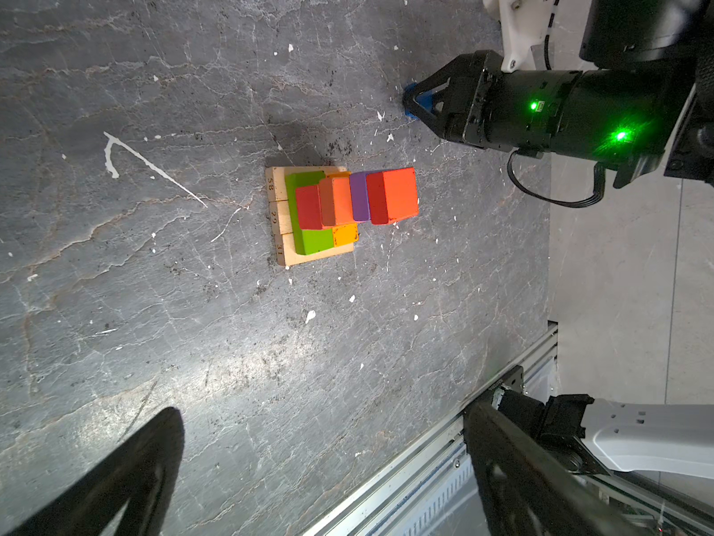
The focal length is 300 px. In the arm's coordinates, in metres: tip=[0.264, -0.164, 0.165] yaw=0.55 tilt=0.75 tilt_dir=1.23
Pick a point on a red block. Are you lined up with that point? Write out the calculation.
Red block: at (305, 192)
Spot straight below the gripper: (198, 324)
Gap right in the picture ≈ 0.062 m
Gap up in the picture ≈ 0.089 m
Picture right, in the arm's axes = (cos(yaw), sin(yaw)) = (cos(0.55), sin(0.55)) = (0.853, 0.523)
Picture up, in the arm's axes = (-sin(yaw), cos(yaw)) = (-0.523, 0.853)
Move = gap right × picture right + gap up × picture up = 0.062 × (0.853, 0.523) + 0.089 × (-0.523, 0.853) = (0.006, 0.108) m
Goal = tip + move = (0.264, -0.164) + (0.006, 0.108) = (0.270, -0.056) m
Distance to move = √(0.006² + 0.108²) = 0.108 m
Lined up (within 0.02 m)? 0.108 ≥ 0.02, so no
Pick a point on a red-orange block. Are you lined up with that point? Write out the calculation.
Red-orange block: at (392, 186)
Spot straight below the gripper: (198, 324)
Gap right in the picture ≈ 0.085 m
Gap up in the picture ≈ 0.086 m
Picture right, in the arm's axes = (cos(yaw), sin(yaw)) = (cos(0.55), sin(0.55)) = (0.853, 0.523)
Picture up, in the arm's axes = (-sin(yaw), cos(yaw)) = (-0.523, 0.853)
Move = gap right × picture right + gap up × picture up = 0.085 × (0.853, 0.523) + 0.086 × (-0.523, 0.853) = (0.028, 0.118) m
Goal = tip + move = (0.264, -0.164) + (0.028, 0.118) = (0.292, -0.046) m
Distance to move = √(0.028² + 0.118²) = 0.121 m
Lined up (within 0.02 m)? 0.121 ≥ 0.02, so no
